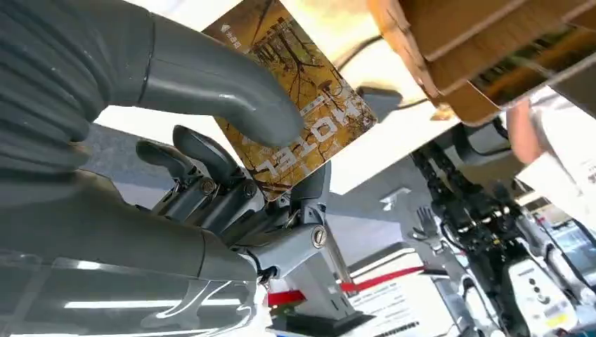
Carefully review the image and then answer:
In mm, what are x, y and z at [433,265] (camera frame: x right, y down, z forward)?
(1451, 1025, 3262)

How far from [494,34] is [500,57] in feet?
0.054

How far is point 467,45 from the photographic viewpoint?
0.635 feet

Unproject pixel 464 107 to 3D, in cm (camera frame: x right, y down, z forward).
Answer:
(11.5, -4.4, 21.1)

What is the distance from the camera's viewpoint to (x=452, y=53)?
197 millimetres

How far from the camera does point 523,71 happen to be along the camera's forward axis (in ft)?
0.559

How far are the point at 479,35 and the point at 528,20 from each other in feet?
0.083

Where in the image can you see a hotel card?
(299,99)

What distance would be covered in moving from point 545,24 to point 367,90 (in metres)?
0.205

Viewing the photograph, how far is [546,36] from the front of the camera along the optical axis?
17.3 centimetres

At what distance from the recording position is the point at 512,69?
17.6 cm

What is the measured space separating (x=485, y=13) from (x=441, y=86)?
1.76 inches

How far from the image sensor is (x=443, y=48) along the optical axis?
0.174 metres

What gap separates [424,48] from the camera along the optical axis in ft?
0.588

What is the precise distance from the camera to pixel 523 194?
6.935 ft
